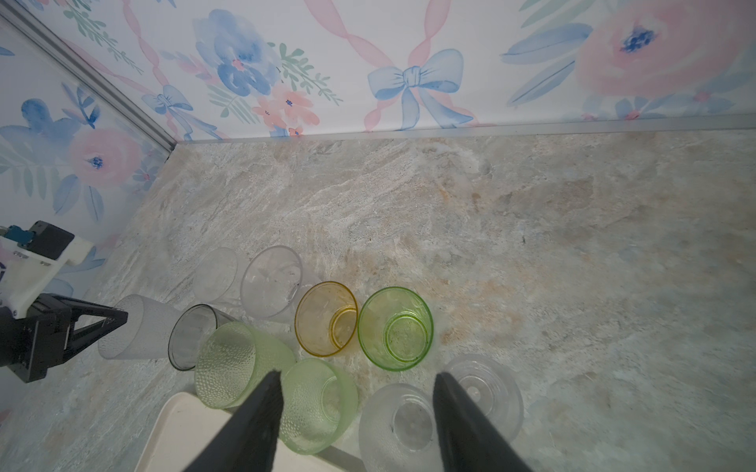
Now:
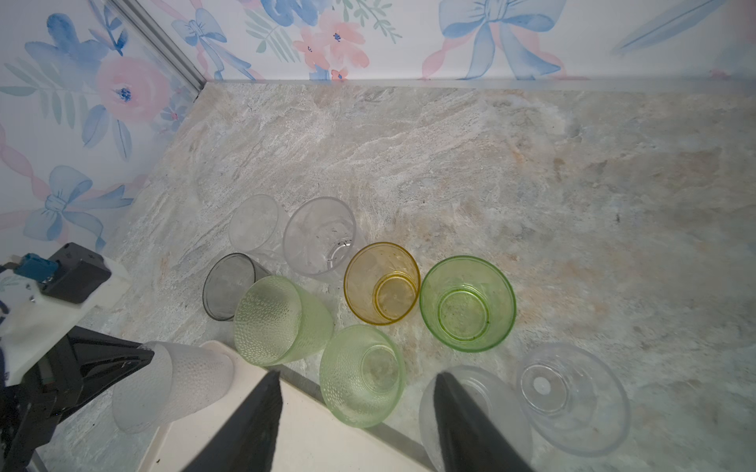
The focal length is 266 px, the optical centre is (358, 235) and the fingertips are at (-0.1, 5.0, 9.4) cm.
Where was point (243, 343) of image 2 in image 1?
[204, 390]
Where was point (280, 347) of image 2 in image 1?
[242, 389]
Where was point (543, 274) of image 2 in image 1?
[470, 294]
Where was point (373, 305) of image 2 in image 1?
[329, 339]
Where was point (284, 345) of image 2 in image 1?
[241, 386]
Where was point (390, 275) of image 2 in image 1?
[344, 309]
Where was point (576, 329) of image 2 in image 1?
[498, 339]
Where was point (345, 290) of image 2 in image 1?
[296, 328]
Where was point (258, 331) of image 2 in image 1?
[220, 377]
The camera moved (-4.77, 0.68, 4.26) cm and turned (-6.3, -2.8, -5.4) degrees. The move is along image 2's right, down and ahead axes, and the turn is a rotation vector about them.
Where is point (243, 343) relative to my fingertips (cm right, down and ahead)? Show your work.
In image 1: (204, 390)
Lens distortion: small
Without the rotation = (204, 390) rotated by (6.3, 2.8, 5.4) degrees = (217, 337)
Parallax in x = 217 - 243 = -26 px
Pixels from centre = 217 - 358 = -141 px
Depth = (focal length × move right - pixels from centre × move ahead) / parallax = (266 × (-4.77) - (-141) × 4.26) / (-26) = (-1268.82 - (-600.66)) / (-26) = -668.16 / (-26) = 25.7 cm
Right of the camera ≈ -11.1 cm
Down from the camera ≈ 9.8 cm
Offset = (right, down, depth) - fingertips = (-11.1, 9.8, 25.7) - (-0.1, 5.0, 9.4) = (-11.0, 4.8, 16.3) cm
Between the fingers? no
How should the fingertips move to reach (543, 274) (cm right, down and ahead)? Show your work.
In image 1: (470, 294)
Lens distortion: small
Without the rotation = (470, 294) rotated by (6.3, 2.8, 5.4) degrees = (478, 276)
Parallax in x = 478 - 543 = -65 px
Pixels from centre = 478 - 358 = 120 px
Depth = (focal length × move right - pixels from centre × move ahead) / parallax = (266 × (-4.77) - 120 × 4.26) / (-65) = (-1268.82 - 511.2) / (-65) = -1780.02 / (-65) = 27.4 cm
Right of the camera ≈ 19.2 cm
Down from the camera ≈ 3.8 cm
Offset = (right, down, depth) - fingertips = (19.2, 3.8, 27.4) - (-0.1, 5.0, 9.4) = (19.3, -1.2, 18.0) cm
Between the fingers? no
